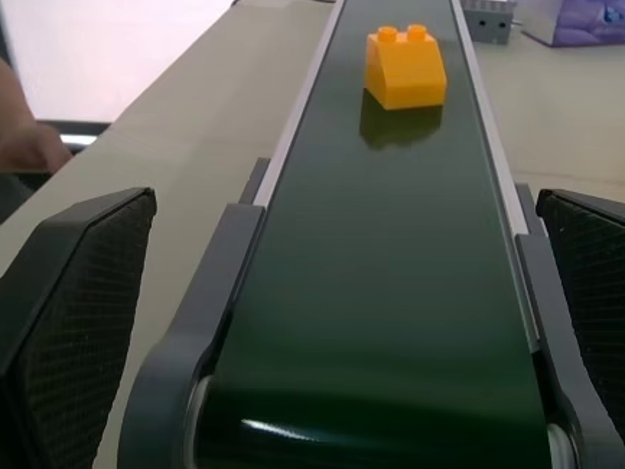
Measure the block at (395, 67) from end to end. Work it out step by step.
Actual size ≈ 3.7 cm
Opposite edges: (365, 67), (443, 67)
Size in the image = 443 - 365 = 78 px
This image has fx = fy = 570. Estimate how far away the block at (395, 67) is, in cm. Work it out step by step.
Distance from the camera = focal length * actual size / size in the image = 570 * 3.7 / 78 = 27.0 cm
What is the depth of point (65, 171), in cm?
36.0
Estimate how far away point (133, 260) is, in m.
0.094
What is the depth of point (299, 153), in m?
0.222
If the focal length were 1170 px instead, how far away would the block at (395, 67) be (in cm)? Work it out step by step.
Distance from the camera = focal length * actual size / size in the image = 1170 * 3.7 / 78 = 55.5 cm
